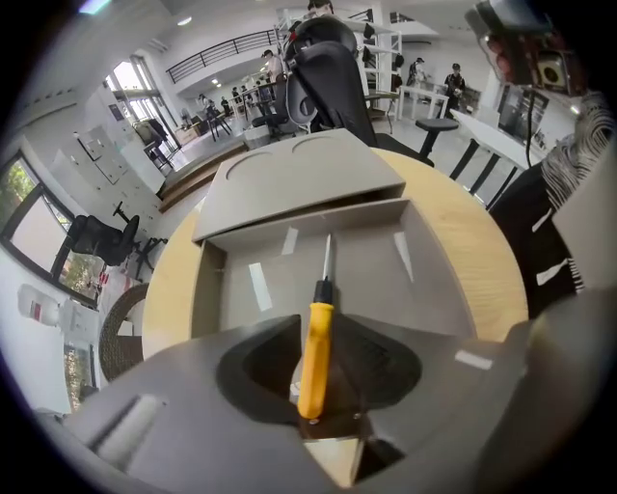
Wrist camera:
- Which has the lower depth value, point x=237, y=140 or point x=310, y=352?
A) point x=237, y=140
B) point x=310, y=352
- B
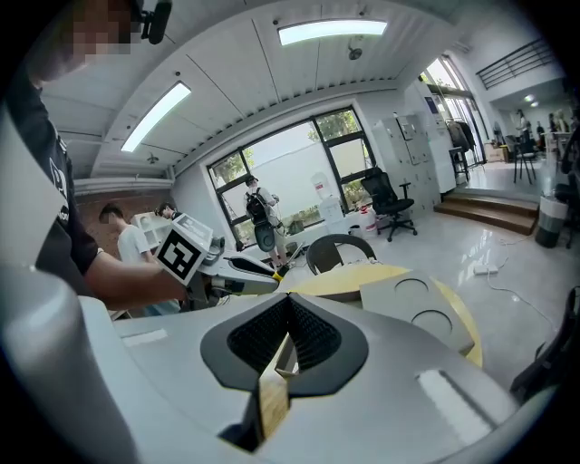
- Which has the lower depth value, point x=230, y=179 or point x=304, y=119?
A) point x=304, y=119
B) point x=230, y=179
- A
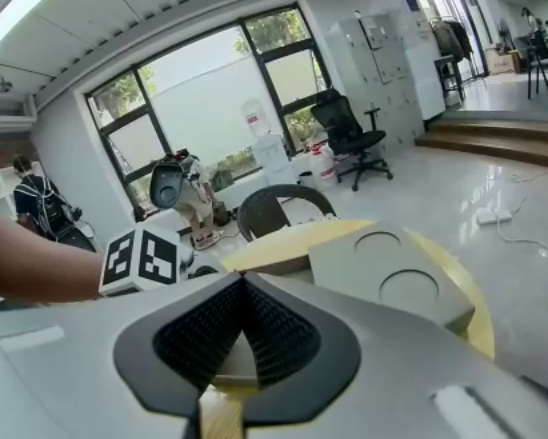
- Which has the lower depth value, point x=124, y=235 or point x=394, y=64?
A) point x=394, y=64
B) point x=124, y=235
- B
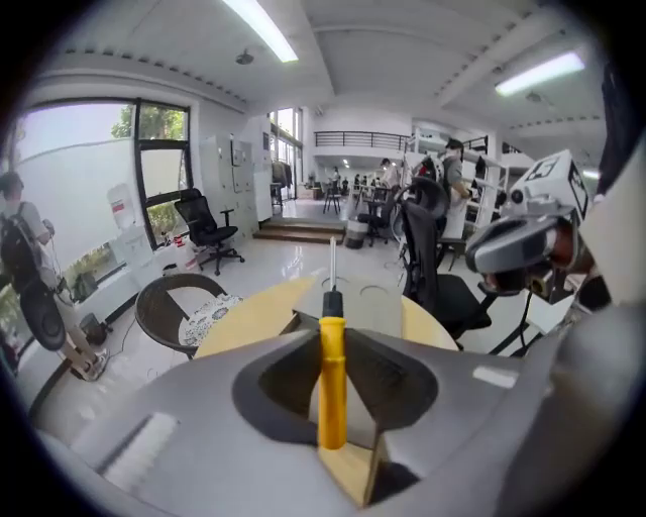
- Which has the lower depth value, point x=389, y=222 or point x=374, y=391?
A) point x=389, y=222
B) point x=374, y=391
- B
